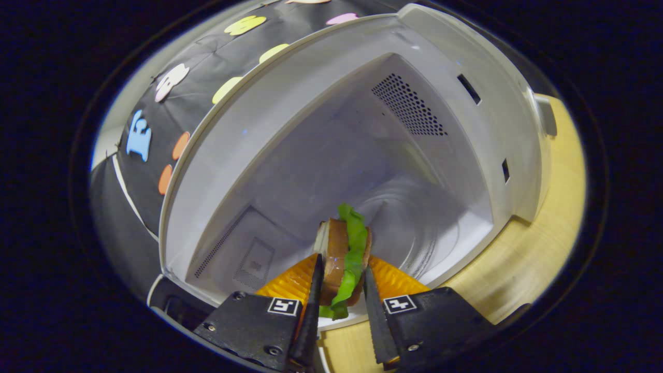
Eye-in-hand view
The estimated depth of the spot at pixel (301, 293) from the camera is 71 mm.
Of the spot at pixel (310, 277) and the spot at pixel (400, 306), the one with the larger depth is the spot at pixel (310, 277).
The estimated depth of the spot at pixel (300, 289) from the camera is 75 mm.
